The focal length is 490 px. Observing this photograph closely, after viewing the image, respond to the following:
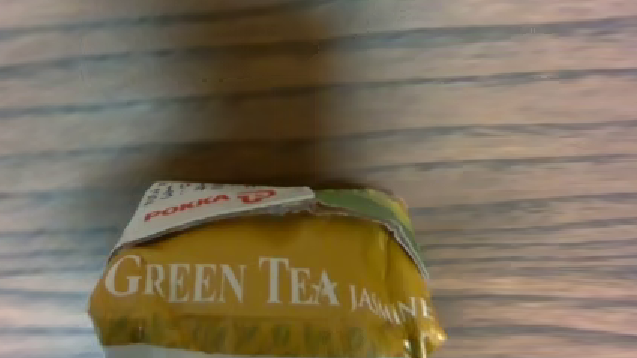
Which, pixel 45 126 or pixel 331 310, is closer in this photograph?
pixel 331 310

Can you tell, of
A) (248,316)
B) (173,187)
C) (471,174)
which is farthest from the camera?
(471,174)

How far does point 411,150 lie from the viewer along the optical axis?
4.13 inches

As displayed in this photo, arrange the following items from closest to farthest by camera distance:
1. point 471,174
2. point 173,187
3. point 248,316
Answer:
point 248,316
point 173,187
point 471,174

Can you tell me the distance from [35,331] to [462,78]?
108mm

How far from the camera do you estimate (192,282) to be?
67 millimetres

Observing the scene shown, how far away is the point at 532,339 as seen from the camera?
0.126 metres

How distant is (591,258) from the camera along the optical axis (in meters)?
0.121

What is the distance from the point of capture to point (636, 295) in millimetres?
126

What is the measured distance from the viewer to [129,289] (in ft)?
0.212

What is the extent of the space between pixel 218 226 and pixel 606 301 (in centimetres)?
10.2

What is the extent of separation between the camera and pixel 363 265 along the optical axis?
0.238 ft

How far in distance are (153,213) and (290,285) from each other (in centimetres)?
2.6

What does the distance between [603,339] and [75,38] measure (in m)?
0.140

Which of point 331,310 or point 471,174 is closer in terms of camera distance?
point 331,310

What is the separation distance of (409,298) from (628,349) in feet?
0.298

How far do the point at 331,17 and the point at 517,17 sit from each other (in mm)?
37

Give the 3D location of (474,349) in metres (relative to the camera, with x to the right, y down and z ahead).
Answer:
(0.038, 0.042, 0.124)

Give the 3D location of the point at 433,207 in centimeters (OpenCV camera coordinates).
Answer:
(2.5, 0.6, 11.0)

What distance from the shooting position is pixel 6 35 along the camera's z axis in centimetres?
8.4

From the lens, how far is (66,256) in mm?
100

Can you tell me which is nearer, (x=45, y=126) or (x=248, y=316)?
(x=248, y=316)

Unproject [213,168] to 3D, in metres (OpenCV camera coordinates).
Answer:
(-0.022, -0.002, 0.099)
